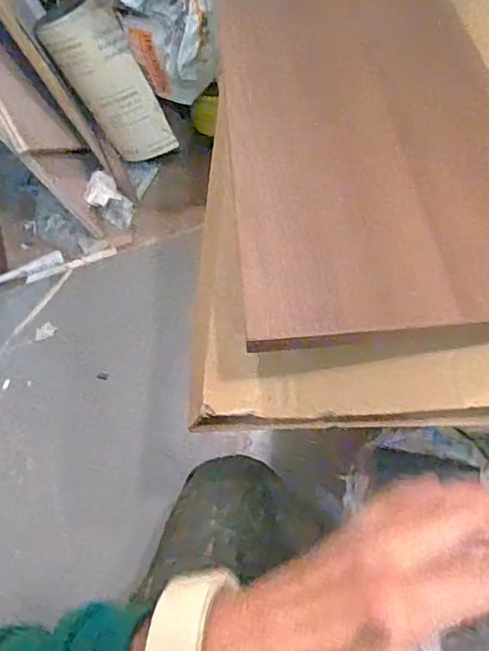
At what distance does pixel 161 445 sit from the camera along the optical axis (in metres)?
0.96

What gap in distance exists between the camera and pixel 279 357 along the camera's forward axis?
46.9 cm

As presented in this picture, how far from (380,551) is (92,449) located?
30.97 inches

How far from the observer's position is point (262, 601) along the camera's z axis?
0.28 m

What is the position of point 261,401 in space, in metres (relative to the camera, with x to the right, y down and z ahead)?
(0.014, 0.059, 0.456)

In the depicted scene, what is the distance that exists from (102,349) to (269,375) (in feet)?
2.14

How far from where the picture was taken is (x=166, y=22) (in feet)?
3.16

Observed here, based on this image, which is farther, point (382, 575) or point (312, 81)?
point (312, 81)

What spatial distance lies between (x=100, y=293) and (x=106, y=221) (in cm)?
16.3

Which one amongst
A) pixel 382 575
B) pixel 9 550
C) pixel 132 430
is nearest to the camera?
pixel 382 575

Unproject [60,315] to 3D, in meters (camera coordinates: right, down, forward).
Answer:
(-0.350, -0.024, 1.095)

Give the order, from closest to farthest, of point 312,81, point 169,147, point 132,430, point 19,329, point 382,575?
1. point 382,575
2. point 312,81
3. point 132,430
4. point 19,329
5. point 169,147

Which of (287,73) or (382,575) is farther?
(287,73)

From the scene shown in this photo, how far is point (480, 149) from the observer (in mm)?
463

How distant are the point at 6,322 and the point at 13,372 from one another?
144 mm

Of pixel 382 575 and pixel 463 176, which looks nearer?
pixel 382 575

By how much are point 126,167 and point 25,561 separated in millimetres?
789

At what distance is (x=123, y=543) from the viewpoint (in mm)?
890

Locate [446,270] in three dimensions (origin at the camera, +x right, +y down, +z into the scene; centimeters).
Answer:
(15.1, -4.2, 40.6)

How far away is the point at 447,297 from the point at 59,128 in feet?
3.17

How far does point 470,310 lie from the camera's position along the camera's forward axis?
0.39m

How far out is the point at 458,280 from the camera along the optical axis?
1.314ft

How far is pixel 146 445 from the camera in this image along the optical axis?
3.178 feet
